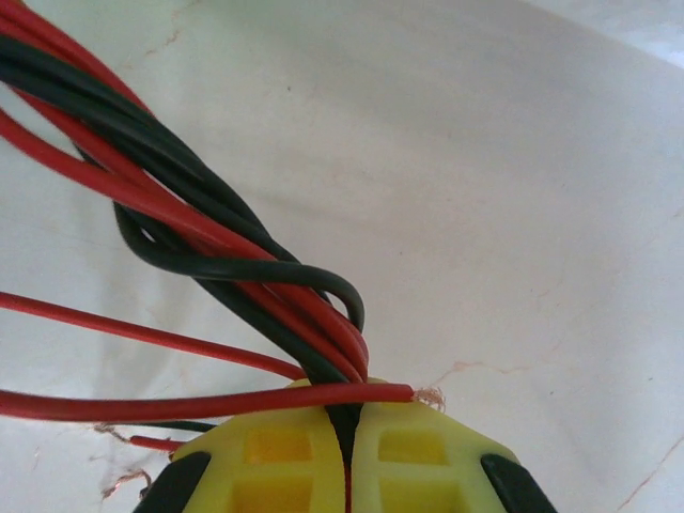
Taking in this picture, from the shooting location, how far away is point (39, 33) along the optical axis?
6.0 cm

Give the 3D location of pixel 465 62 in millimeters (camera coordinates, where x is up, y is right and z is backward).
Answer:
(76, 49, -163)

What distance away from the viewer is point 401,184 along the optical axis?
0.16 meters

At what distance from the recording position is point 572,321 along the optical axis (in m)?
0.18

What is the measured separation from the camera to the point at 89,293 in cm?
14.8

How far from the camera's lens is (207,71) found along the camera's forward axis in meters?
0.15

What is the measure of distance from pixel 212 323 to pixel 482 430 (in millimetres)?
118

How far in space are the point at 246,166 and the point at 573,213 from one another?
0.438ft

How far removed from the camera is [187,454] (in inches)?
2.49

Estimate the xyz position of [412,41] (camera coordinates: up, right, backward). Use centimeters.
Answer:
(8.2, 2.7, -15.9)

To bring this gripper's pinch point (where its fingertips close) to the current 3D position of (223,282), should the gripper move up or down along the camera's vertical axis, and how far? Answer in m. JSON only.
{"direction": "up", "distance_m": 0.029}

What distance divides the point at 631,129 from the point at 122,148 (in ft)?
0.64

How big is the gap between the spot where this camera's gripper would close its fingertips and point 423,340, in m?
0.08

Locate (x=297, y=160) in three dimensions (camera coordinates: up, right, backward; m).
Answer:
(0.035, -0.016, -0.155)

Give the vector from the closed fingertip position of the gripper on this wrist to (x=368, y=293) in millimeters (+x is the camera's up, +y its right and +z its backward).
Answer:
(19, 10, -68)

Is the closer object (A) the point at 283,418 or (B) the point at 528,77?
(A) the point at 283,418

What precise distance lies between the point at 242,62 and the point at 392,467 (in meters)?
0.14

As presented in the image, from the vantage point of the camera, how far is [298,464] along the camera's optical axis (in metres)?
0.06

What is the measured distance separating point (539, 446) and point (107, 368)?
17.5 centimetres

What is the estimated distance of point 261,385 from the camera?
15.8 cm

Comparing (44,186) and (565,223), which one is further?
(565,223)

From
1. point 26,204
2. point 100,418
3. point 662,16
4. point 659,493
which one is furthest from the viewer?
point 659,493

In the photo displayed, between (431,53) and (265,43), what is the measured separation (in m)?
0.06

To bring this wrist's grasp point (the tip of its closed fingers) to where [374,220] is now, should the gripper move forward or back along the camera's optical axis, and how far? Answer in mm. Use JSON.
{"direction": "forward", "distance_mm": 67}

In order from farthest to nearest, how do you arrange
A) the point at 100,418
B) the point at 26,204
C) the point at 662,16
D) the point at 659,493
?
the point at 659,493 > the point at 662,16 > the point at 26,204 > the point at 100,418

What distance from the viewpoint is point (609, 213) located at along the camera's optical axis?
176mm
